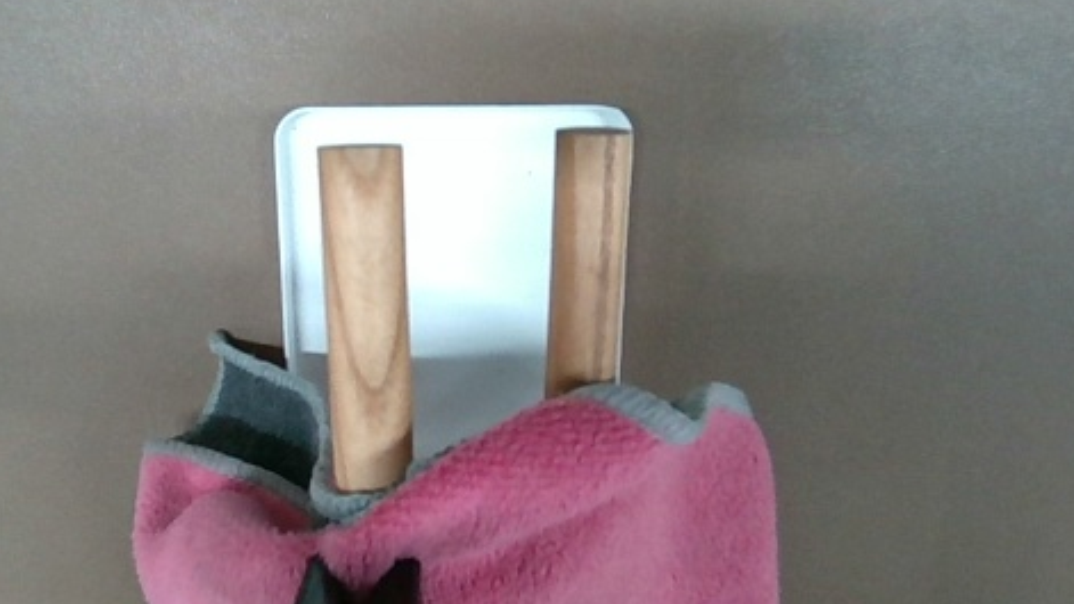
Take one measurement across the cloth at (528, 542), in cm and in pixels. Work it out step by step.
True span ≈ 15.6 cm
Edges: (139, 478), (776, 583)
Span in pixels = sqrt((776 - 139)^2 + (583 - 478)^2) = 646 px
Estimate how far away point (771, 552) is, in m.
0.182
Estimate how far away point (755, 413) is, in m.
0.290
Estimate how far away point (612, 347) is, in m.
0.178
